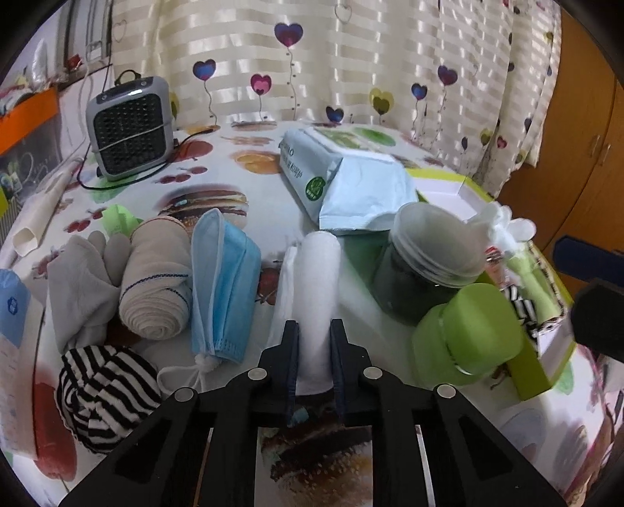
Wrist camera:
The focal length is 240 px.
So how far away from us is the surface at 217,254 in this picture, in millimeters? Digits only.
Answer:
127
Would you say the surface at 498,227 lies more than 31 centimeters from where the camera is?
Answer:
nope
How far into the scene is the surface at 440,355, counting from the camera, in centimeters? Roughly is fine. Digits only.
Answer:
11
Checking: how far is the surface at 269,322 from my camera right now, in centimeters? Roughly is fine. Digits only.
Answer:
15
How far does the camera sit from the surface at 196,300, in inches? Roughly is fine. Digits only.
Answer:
5
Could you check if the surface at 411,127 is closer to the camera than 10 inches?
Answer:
nope
